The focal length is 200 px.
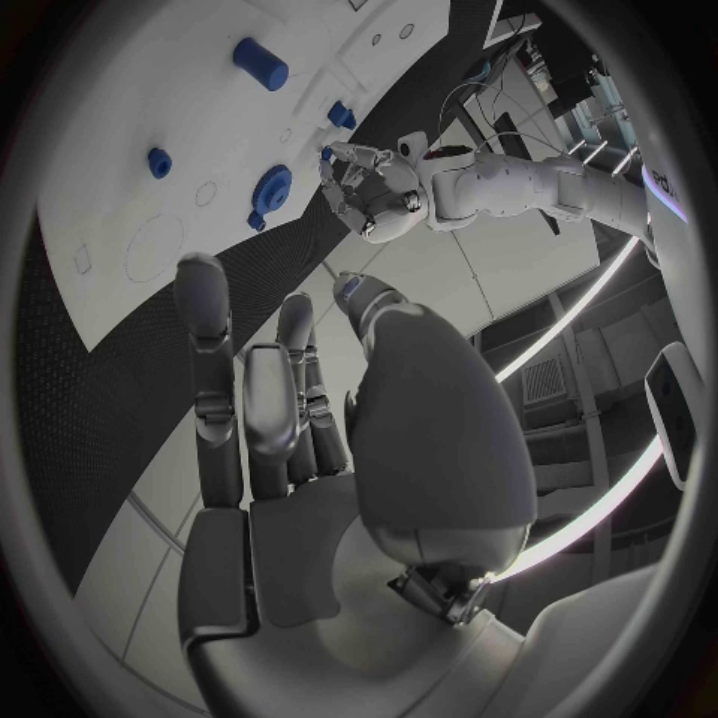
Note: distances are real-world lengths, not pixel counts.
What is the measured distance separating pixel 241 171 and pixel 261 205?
0.063m

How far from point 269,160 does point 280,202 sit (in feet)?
0.216

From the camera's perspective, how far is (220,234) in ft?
0.699

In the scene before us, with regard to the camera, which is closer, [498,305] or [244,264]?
[244,264]

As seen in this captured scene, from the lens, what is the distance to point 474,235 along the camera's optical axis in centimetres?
120.8

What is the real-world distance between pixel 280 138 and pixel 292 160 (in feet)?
0.185

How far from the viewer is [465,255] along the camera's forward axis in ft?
4.109

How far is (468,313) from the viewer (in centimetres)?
131.4

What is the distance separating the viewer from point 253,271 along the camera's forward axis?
1.402ft

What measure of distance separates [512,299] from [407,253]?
32.97 inches

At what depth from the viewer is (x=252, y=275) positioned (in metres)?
0.439

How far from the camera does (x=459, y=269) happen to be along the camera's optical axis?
127.3 cm

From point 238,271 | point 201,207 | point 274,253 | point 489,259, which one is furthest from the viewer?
point 489,259

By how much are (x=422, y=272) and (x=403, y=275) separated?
0.460ft

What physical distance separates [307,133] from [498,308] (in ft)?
5.058

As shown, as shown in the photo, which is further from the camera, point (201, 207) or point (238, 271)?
point (238, 271)

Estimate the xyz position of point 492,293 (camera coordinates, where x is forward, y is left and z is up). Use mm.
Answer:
(1241, -1014, 371)

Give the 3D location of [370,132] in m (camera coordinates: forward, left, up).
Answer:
(0.317, -0.034, 0.373)

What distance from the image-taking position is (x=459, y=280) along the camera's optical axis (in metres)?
1.285

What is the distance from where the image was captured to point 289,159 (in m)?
0.211

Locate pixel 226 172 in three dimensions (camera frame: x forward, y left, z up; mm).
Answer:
(146, 128, 149)

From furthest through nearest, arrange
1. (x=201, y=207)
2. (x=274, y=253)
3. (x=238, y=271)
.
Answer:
(x=274, y=253)
(x=238, y=271)
(x=201, y=207)

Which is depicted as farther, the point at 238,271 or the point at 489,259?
the point at 489,259
